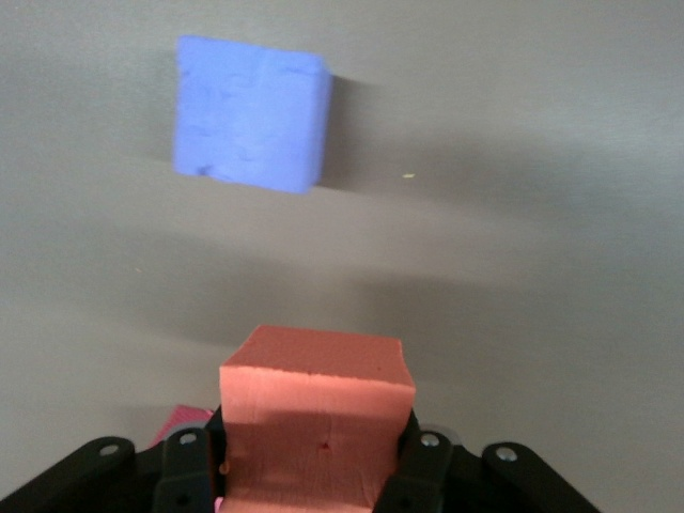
nearest to cam (the spot at pixel (407, 361)|the spot at pixel (295, 73))	The spot at pixel (295, 73).
foreground pick, the spot at pixel (588, 338) vs the spot at pixel (253, 371)	The spot at pixel (253, 371).
the spot at pixel (581, 36) camera distance	21.4 cm.
3D dist the spot at pixel (407, 361) to the spot at pixel (99, 355)	21.8 cm.
lens-to-spot at pixel (99, 355) distance	29.3 cm.
the spot at pixel (302, 270) observed depth	26.4 cm.
